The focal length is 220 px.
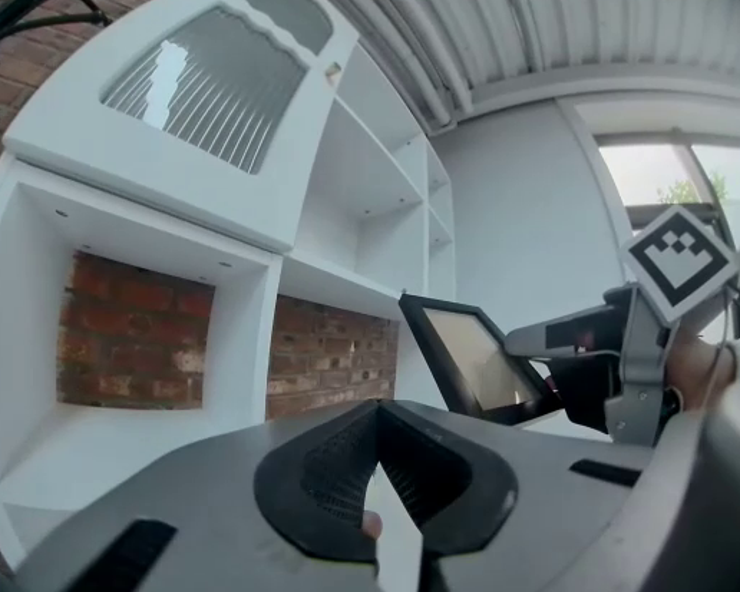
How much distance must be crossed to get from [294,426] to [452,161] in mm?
1542

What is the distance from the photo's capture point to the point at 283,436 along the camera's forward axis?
0.223 feet

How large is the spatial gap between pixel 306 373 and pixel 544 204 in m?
1.27

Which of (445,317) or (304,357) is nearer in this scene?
(445,317)

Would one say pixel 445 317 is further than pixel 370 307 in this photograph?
No

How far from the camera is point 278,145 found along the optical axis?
20.7cm

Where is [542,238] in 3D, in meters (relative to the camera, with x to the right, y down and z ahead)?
(0.797, -0.268, 0.826)

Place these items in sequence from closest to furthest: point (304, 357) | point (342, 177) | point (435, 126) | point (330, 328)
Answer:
point (342, 177)
point (304, 357)
point (330, 328)
point (435, 126)

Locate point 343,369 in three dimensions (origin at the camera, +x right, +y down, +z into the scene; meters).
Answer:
(-0.091, 0.250, 0.711)

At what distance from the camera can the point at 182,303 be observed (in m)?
0.36

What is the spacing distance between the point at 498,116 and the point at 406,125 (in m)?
1.06

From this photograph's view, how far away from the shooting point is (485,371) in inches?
6.34

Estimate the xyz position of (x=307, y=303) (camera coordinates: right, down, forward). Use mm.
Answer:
(-181, 21, 613)

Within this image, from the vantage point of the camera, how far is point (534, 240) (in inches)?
33.35

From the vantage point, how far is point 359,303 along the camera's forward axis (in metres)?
0.52

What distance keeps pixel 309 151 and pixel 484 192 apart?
3.685 ft

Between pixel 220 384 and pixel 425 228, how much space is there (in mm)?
583

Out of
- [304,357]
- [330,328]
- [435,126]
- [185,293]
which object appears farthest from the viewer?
[435,126]

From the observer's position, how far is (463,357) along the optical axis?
167 mm

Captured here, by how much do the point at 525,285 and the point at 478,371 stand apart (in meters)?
0.91

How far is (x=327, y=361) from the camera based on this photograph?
25.88 inches

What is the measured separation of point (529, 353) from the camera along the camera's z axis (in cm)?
15.1

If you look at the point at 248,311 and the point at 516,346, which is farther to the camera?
the point at 248,311
